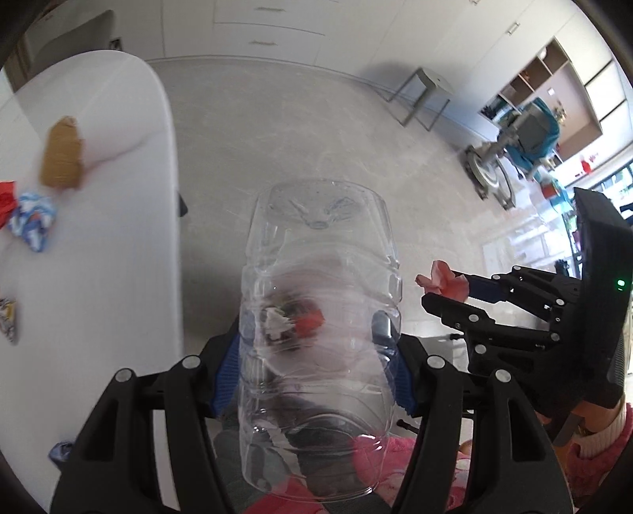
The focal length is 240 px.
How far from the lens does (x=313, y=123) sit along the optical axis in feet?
4.19

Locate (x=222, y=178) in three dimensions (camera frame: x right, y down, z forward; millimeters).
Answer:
(-407, -362, 1024)

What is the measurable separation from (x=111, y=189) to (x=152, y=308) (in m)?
0.14

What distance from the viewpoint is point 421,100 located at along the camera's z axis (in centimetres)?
131.1

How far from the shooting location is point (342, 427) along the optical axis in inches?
2.87

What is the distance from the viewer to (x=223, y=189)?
1008 millimetres

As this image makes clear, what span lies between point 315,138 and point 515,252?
1823 millimetres

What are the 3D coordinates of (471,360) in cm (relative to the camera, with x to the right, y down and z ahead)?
(8.4, 5.4, 9.9)

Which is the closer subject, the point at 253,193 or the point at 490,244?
the point at 253,193

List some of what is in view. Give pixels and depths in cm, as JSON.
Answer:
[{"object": "bottle", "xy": [321, 336], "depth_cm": 8.7}]

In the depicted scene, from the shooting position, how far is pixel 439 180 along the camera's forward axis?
1.44 metres

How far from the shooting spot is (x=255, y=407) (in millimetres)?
81

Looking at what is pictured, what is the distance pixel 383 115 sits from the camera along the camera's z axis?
149.5cm

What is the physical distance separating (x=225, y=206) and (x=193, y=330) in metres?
0.53

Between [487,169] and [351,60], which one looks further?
[487,169]

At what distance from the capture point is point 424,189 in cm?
135.1

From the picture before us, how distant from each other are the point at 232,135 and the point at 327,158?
51.6 cm

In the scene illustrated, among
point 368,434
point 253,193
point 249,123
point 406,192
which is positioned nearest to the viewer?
point 368,434
